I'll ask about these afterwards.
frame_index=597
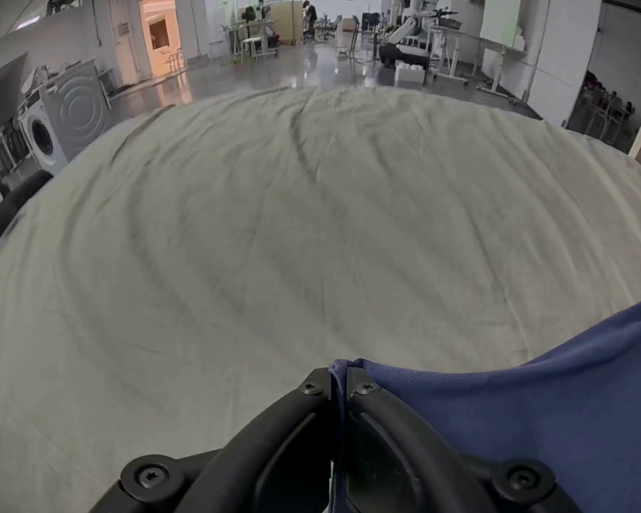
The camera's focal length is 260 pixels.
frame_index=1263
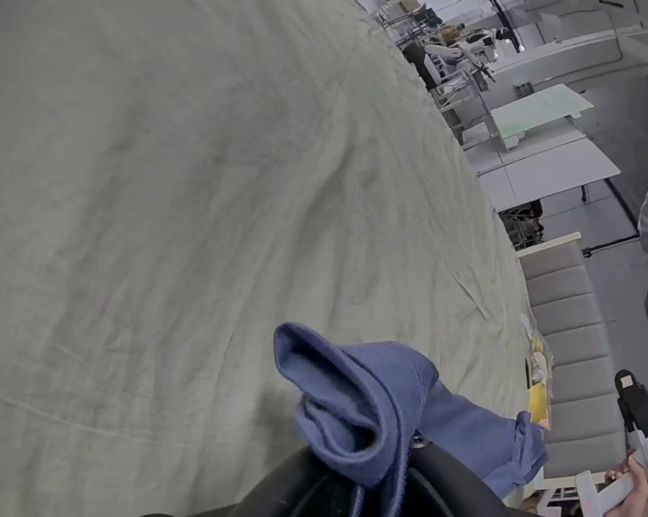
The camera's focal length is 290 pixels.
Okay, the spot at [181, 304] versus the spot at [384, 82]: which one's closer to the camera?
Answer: the spot at [181, 304]
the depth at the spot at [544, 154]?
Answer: 106.5 inches
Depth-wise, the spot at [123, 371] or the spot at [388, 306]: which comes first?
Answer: the spot at [123, 371]
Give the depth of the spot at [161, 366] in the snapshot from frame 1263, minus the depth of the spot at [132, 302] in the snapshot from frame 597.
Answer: -3.1 inches
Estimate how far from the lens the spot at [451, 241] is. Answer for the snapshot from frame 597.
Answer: 8.7 inches
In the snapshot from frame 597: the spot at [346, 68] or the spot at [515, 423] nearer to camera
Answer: the spot at [515, 423]
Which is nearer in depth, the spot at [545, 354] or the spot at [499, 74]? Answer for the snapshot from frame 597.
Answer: the spot at [545, 354]
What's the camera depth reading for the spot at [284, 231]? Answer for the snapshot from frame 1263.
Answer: 7.7 inches
